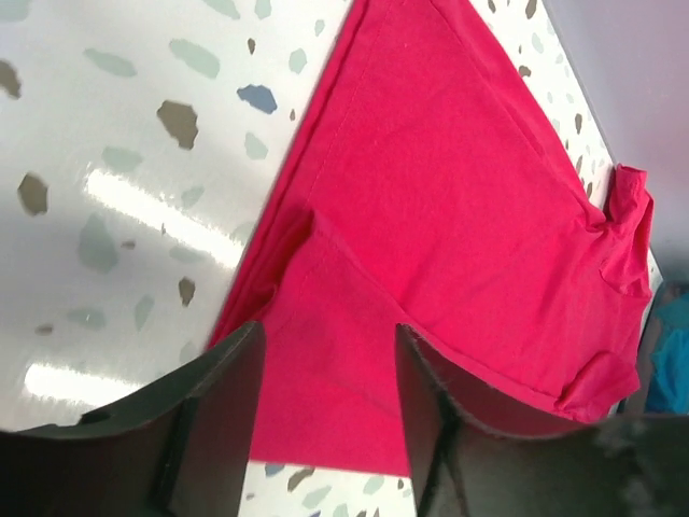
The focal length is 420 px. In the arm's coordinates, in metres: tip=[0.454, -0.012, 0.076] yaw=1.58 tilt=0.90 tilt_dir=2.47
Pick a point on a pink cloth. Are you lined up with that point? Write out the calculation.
Pink cloth: at (463, 183)
Spot straight below the gripper: (247, 294)
Offset right in the picture ≈ 0.165 m
Offset up in the picture ≈ 0.052 m
Picture right, in the arm's axes = (cos(yaw), sin(yaw)) = (cos(1.58), sin(1.58)) = (-0.009, 1.000)
Picture up, in the arm's axes = (-sin(yaw), cos(yaw)) = (-1.000, -0.009)
Move = offset right * picture right + offset up * picture up = 0.165 * (-0.009, 1.000) + 0.052 * (-1.000, -0.009) = (-0.053, 0.165) m
Goal = tip + move = (0.454, -0.012) + (-0.053, 0.165) = (0.401, 0.153) m
Distance to move = sqrt((-0.053)^2 + 0.165^2) = 0.173 m
Lined up (within 0.02 m)? 0.173 >= 0.02, so no
